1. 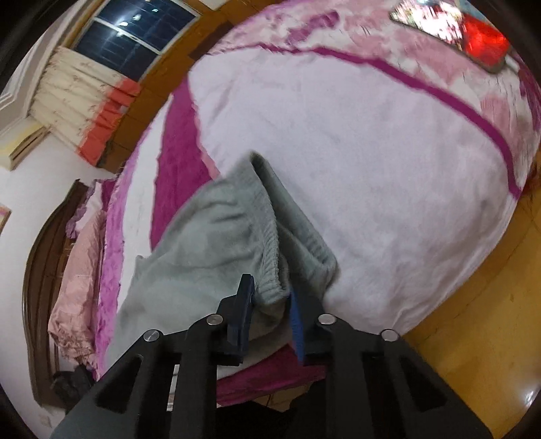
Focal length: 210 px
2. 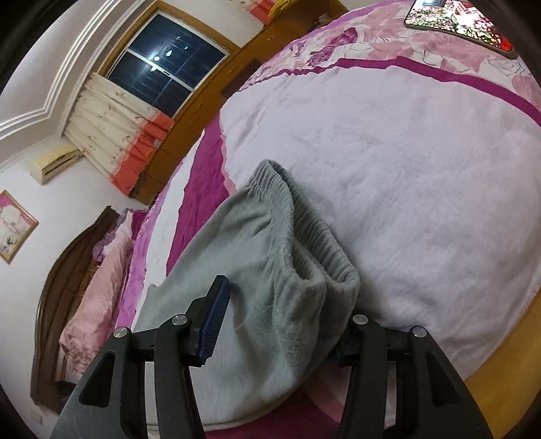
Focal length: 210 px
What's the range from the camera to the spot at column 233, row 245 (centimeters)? 15.6 cm
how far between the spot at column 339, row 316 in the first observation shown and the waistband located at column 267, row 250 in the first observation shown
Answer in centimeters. 6.2 cm
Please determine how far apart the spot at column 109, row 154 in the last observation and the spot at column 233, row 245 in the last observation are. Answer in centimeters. 302.8 cm
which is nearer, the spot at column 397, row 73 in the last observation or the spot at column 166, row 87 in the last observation the spot at column 397, row 73 in the last observation
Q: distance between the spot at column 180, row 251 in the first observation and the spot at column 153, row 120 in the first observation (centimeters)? 150.7 cm
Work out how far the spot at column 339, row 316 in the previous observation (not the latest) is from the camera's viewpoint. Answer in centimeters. 11.6 cm
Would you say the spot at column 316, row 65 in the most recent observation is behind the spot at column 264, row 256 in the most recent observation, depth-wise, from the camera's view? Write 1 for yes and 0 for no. 1
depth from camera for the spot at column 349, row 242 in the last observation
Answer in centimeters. 9.4 cm
